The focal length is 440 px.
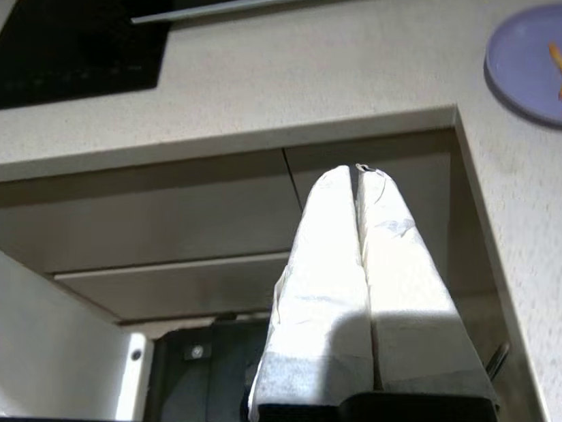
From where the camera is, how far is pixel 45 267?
944 millimetres

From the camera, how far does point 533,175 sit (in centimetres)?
44.6

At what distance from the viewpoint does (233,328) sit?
487mm

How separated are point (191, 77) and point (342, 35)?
221 millimetres

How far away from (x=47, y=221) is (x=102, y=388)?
43.5 centimetres

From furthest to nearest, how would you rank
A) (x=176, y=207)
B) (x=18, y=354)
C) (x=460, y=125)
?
(x=176, y=207), (x=460, y=125), (x=18, y=354)

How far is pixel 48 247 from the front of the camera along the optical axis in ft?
2.827

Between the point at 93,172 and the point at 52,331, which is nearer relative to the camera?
the point at 52,331

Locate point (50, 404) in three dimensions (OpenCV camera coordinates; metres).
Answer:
(-0.191, 0.161, 0.376)

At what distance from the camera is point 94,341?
43.5cm

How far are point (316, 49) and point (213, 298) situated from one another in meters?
0.682

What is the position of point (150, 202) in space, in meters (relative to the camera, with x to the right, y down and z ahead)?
(-0.207, -0.013, 0.713)

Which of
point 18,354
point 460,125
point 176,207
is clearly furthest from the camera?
point 176,207

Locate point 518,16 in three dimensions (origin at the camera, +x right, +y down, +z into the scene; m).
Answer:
(0.298, -0.245, 0.525)

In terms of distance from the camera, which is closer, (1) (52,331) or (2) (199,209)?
(1) (52,331)

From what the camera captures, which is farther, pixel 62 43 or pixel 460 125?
pixel 62 43

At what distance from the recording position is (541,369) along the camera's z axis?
0.357 m

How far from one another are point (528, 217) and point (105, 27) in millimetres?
706

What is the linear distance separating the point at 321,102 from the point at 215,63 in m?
0.182

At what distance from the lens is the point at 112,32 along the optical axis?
2.414ft

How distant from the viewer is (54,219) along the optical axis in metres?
0.769

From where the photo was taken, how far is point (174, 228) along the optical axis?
78.8 cm
